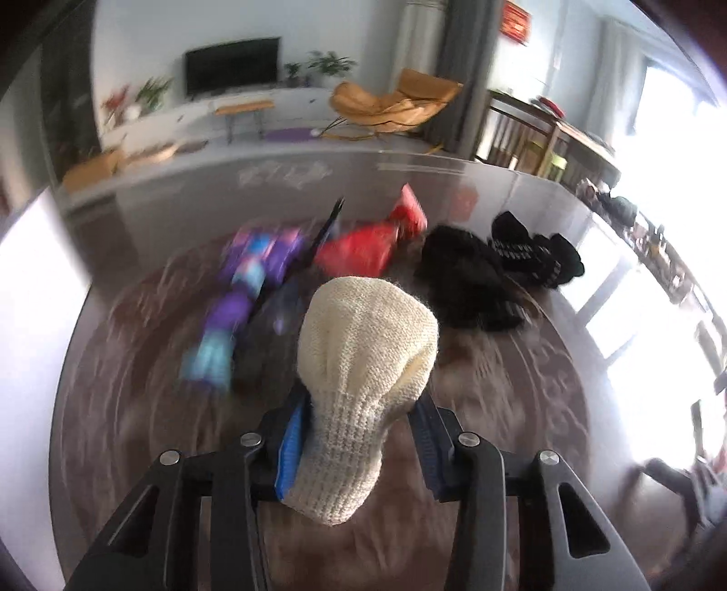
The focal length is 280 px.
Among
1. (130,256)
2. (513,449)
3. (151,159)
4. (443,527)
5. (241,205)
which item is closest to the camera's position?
(443,527)

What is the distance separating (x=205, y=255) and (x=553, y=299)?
0.300 meters

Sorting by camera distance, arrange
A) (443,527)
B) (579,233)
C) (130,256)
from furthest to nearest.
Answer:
(579,233) → (130,256) → (443,527)

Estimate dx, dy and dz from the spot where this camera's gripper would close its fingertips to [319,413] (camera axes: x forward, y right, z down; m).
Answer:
(-0.035, -0.013, 0.000)

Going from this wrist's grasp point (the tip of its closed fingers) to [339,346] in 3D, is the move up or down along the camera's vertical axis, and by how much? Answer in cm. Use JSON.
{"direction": "up", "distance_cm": 2.4}

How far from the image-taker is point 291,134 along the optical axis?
192.4cm

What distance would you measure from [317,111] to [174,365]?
2632 millimetres

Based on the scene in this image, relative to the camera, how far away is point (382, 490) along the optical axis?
0.360 ft

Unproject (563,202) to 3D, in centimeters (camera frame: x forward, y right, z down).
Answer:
(40.7, 40.7, -22.3)

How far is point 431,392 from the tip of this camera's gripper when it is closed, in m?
0.044

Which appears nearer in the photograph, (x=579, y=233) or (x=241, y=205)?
(x=241, y=205)

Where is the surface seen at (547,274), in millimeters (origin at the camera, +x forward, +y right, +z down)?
(196, 162, -35)

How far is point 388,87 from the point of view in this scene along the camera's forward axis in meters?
2.028

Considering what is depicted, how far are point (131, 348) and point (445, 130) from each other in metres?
2.616

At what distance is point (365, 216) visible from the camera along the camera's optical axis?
0.813 ft

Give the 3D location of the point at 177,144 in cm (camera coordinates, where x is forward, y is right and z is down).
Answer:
(178.4, -159.4, -153.1)

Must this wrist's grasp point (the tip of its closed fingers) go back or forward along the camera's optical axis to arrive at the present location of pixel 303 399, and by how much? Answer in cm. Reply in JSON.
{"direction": "back", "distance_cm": 3.3}

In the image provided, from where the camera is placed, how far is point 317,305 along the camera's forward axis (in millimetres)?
113

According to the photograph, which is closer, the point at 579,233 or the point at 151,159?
the point at 579,233

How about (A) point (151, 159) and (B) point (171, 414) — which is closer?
(B) point (171, 414)

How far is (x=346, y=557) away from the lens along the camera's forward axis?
8.8cm

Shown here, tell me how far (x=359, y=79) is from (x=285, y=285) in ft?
9.275

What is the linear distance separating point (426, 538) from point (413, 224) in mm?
209

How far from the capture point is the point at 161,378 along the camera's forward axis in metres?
0.128

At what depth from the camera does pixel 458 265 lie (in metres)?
0.159

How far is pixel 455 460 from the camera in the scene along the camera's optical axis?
0.230 feet

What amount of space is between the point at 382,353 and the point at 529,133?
223.4 cm
